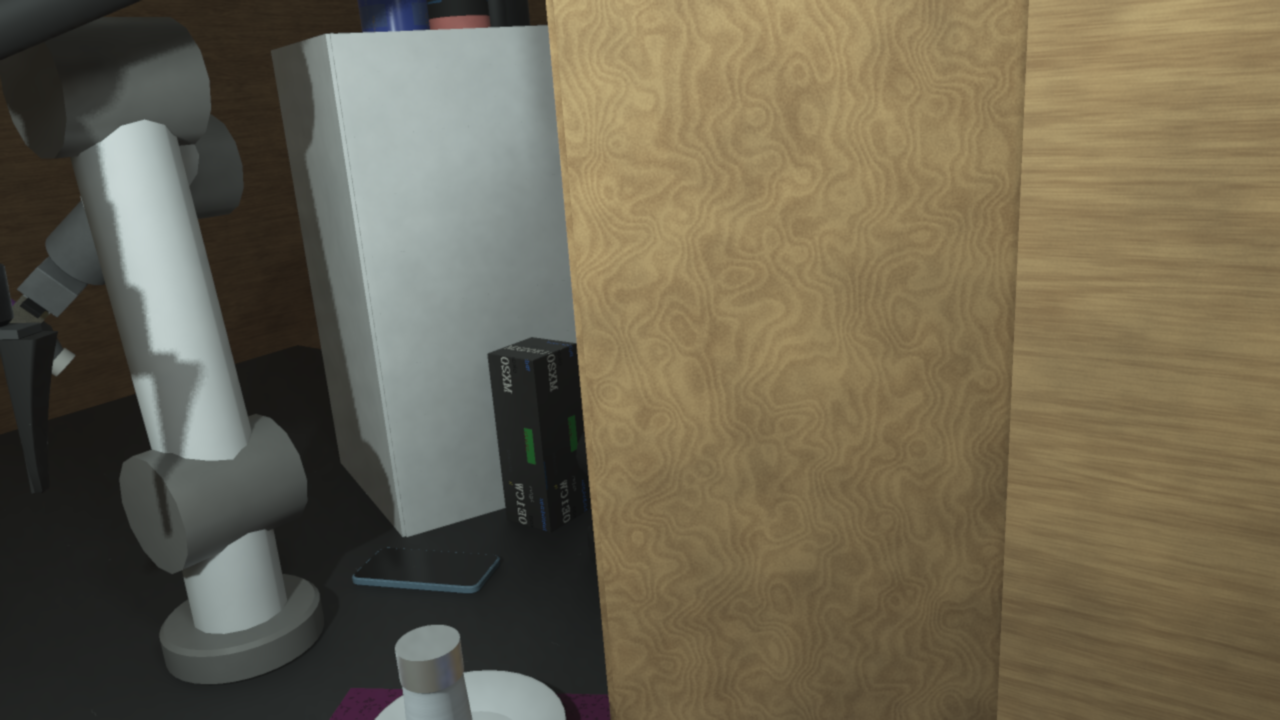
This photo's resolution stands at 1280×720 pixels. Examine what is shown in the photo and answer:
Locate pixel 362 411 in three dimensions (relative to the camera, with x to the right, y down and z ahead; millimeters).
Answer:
(-327, 61, 1130)

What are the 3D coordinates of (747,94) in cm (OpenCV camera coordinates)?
(4.7, -11.6, 42.0)

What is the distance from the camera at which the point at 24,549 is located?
111.8 cm

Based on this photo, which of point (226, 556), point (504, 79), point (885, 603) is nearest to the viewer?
point (885, 603)

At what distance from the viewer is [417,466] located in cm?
106.9

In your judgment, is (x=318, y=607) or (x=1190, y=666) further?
(x=318, y=607)

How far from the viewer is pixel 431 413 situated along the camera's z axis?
1.064 m

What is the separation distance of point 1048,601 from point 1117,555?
0.139ft

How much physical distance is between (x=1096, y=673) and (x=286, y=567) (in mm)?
832

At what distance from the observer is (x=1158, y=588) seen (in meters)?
0.430

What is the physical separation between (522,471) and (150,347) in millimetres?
415

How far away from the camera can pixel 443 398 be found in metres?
1.068

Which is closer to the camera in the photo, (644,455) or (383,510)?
(644,455)

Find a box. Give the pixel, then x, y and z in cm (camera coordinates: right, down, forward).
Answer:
(539, 431), at (-10.8, 7.7, 103.2)

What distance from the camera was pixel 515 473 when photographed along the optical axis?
1.074 meters

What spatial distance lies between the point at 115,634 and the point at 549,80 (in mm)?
713

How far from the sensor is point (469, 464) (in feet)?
3.614

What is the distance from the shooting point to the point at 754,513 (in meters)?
0.477
